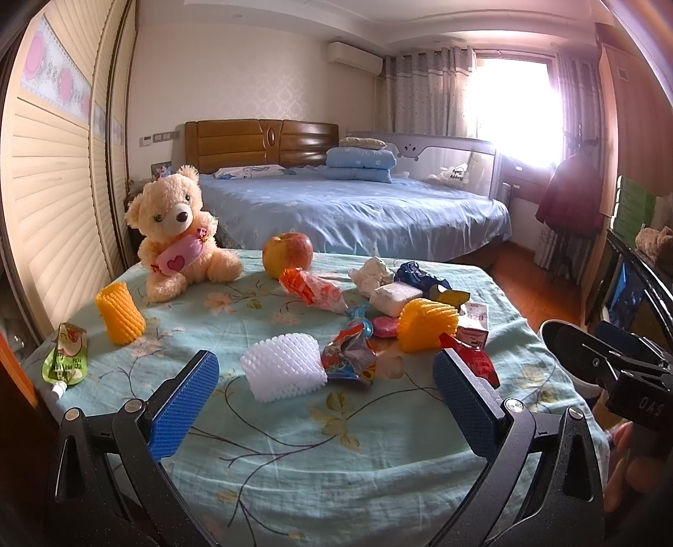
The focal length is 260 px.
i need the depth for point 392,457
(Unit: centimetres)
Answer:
Approx. 18.5 centimetres
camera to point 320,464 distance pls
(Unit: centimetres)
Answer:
Approx. 18.1 centimetres
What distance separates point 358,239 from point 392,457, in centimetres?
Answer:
Approx. 56.9 centimetres
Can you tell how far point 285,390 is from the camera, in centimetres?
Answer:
Approx. 23.4 centimetres
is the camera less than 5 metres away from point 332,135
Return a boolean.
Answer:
True
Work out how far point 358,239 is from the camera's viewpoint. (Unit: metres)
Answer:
Approx. 0.690 metres
